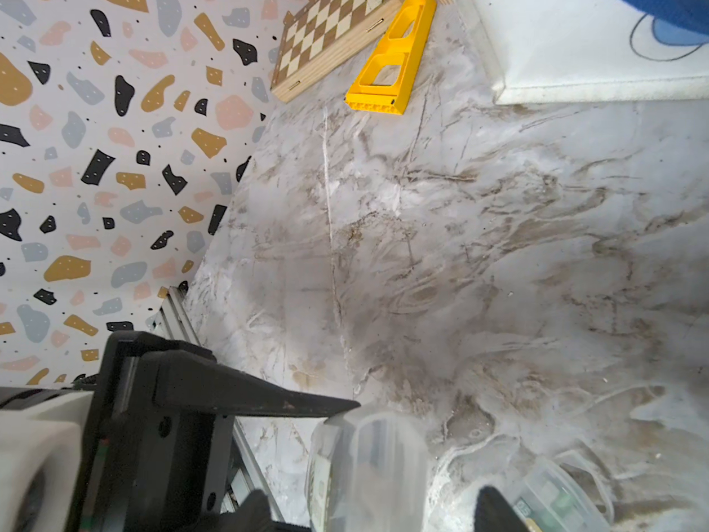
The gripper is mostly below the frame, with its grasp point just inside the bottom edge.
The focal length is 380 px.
The side-to-side move that centers the gripper on the yellow plastic triangle at (402, 42) is 2.7 cm right.
The remaining forward travel before the fingers are even with the yellow plastic triangle at (402, 42) is 41.4 cm.
To bring the jaws onto the yellow plastic triangle at (402, 42) vertically in the wrist view, the gripper should travel 13.0 cm up.
